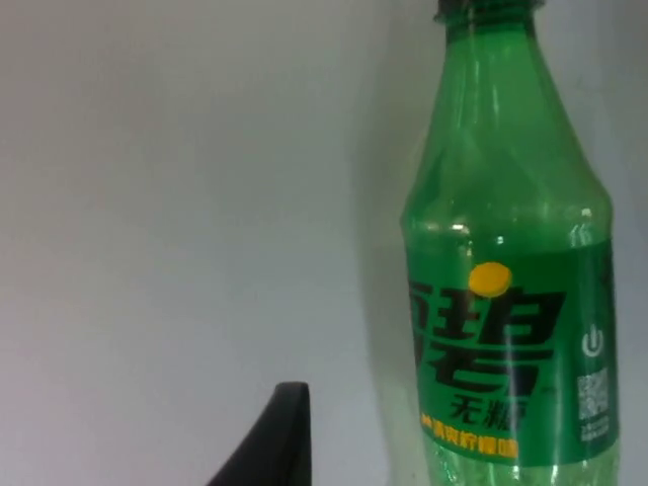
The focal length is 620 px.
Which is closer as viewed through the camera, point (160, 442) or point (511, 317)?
point (511, 317)

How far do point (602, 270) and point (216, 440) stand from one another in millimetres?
133

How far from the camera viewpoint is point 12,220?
193 mm

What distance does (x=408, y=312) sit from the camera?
0.218 m

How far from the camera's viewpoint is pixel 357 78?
0.207 metres

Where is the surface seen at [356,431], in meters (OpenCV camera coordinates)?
(0.010, 0.063, 0.219)

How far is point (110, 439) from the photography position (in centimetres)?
20.5

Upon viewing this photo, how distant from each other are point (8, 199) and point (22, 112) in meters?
0.027

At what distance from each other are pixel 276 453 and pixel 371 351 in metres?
0.132

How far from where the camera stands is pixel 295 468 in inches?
3.42

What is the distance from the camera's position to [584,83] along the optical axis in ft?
0.722

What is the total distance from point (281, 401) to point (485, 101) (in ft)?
0.363

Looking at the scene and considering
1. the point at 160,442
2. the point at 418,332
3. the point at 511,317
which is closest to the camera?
the point at 511,317

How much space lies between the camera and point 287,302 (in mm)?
210

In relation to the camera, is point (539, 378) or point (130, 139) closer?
point (539, 378)

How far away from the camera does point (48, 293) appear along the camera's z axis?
197 mm

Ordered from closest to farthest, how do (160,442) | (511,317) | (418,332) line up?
1. (511,317)
2. (418,332)
3. (160,442)

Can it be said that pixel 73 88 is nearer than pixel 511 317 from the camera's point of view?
No

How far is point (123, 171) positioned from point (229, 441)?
0.316 feet

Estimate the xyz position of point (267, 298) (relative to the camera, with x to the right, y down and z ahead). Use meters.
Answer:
(-0.020, 0.015, 0.209)

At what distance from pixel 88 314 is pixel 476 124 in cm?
13.3

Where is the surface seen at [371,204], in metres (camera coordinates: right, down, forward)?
(0.015, -0.017, 0.212)

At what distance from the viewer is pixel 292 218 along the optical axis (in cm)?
20.7
